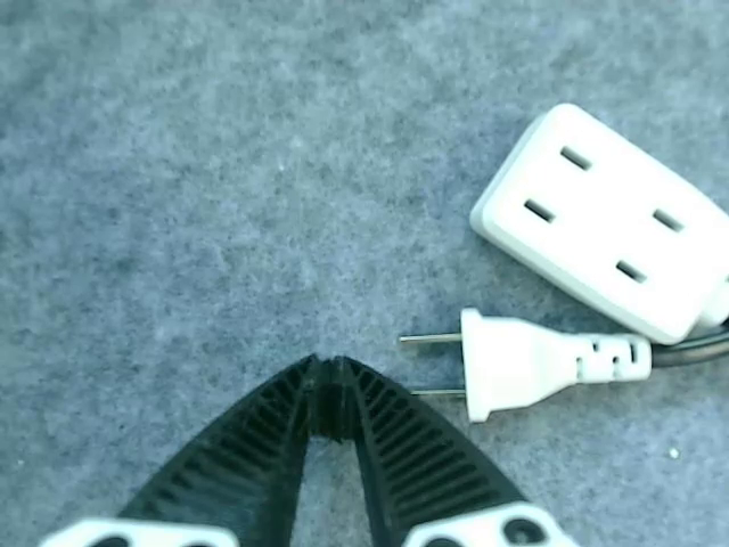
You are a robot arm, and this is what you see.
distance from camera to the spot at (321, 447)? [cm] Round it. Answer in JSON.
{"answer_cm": 12}

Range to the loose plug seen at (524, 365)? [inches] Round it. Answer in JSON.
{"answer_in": 4}

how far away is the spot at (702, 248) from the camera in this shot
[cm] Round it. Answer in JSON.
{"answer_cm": 10}

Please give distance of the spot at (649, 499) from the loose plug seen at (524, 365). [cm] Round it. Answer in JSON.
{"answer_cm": 5}

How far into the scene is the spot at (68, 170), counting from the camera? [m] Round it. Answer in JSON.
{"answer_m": 0.12}

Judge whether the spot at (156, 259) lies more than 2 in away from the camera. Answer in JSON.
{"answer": true}

